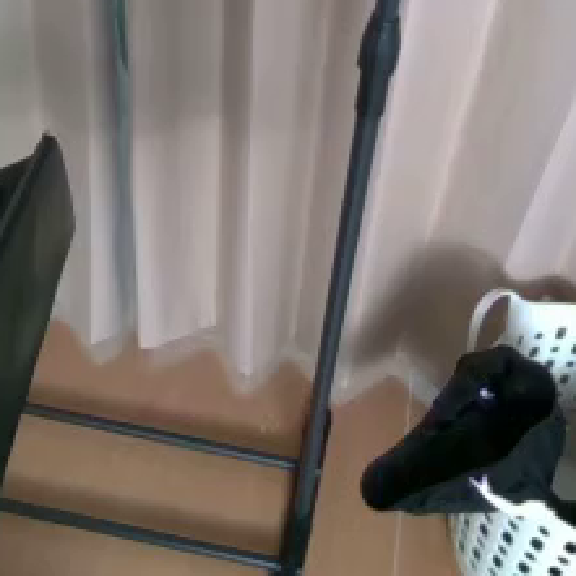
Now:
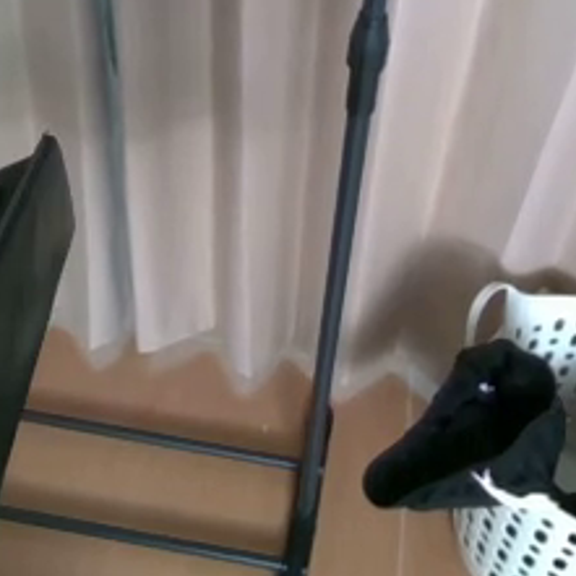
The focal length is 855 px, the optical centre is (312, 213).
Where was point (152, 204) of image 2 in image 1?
[158, 200]
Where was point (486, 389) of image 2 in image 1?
[486, 395]
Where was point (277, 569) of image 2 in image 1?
[272, 569]
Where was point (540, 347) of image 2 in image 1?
[541, 355]
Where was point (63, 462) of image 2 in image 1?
[64, 456]
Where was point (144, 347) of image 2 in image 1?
[145, 343]
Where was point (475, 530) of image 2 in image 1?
[471, 535]
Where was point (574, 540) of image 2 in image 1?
[570, 549]
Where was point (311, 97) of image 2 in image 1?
[320, 98]
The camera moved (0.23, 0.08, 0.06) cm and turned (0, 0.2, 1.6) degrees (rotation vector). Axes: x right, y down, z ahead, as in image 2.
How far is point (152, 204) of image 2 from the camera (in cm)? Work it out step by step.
Same point in image 1: (158, 200)
Lens distortion: small
Without the rotation = (158, 200) rotated by (0, -0.2, -1.6) degrees = (155, 204)
Shift in x = 155 - 152 = 3 px, too small to triangulate
Depth ≈ 122.0 cm
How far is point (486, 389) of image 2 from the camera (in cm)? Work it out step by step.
Same point in image 1: (486, 395)
Lens distortion: small
Without the rotation = (486, 395) rotated by (0, -0.2, -1.6) degrees = (488, 390)
Shift in x = 488 - 486 = 2 px, too small to triangulate
Depth ≈ 102.2 cm
